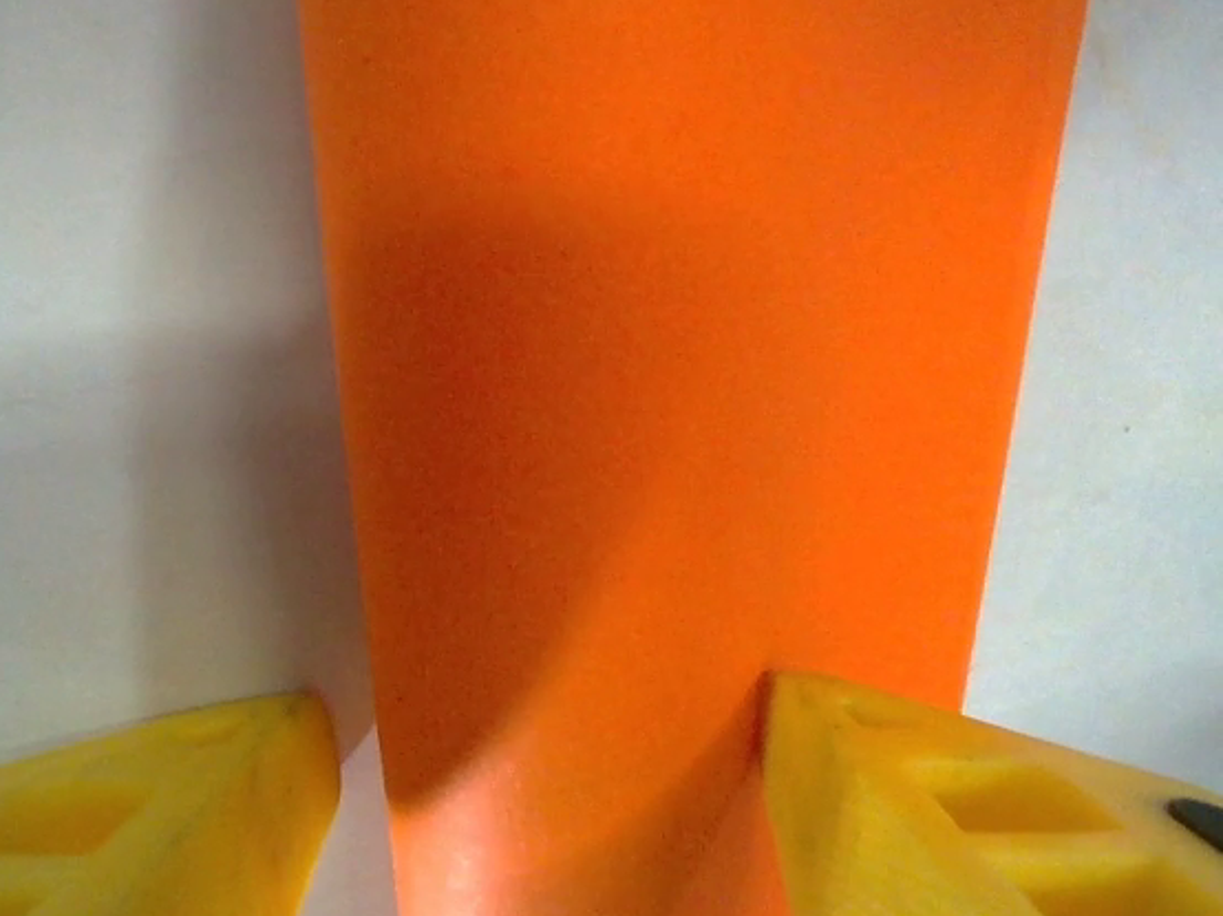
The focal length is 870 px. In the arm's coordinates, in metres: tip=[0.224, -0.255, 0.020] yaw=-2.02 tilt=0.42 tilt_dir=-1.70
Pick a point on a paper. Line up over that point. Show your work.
Paper: at (694, 310)
Going straight down, the gripper lands at: (532, 719)
Error right in the image ≈ 0.011 m
Error up in the image ≈ 0.045 m
Image right, in the arm's axes = (cos(yaw), sin(yaw)) = (cos(-2.02), sin(-2.02)) = (-0.434, -0.901)
Image up, in the arm's axes = (-sin(yaw), cos(yaw)) = (0.901, -0.434)
Move = error right × image right + error up × image up = 0.011 × (-0.434, -0.901) + 0.045 × (0.901, -0.434) = (0.036, -0.029) m
New position = tip + move = (0.224, -0.255) + (0.036, -0.029) = (0.260, -0.284) m
Length of the move = √(0.036² + (-0.029)²) = 0.046 m
Lined up before the move (within 0.02 m)? 0.046 ≥ 0.02, so no
